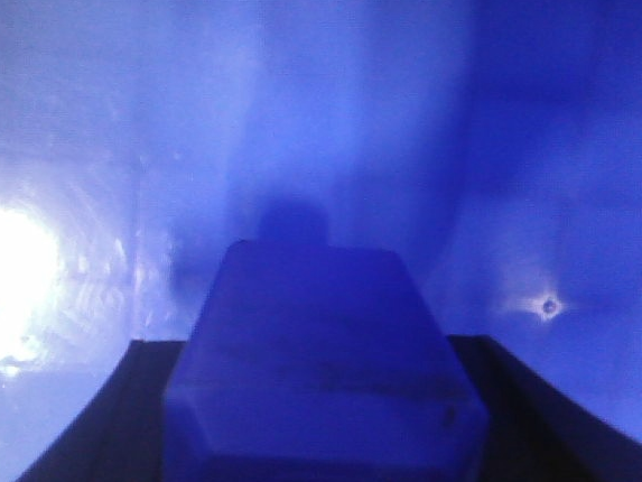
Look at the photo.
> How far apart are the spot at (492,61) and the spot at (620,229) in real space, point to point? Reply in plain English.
Around 59 millimeters.
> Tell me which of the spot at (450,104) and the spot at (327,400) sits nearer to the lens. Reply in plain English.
Closer: the spot at (327,400)
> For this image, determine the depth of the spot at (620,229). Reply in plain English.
Roughly 158 millimeters from the viewpoint.
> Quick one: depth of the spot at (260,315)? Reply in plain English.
89 millimeters from the camera.
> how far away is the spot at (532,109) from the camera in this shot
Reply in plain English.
Approximately 151 millimeters.
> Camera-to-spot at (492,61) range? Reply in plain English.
It's about 146 millimeters away.
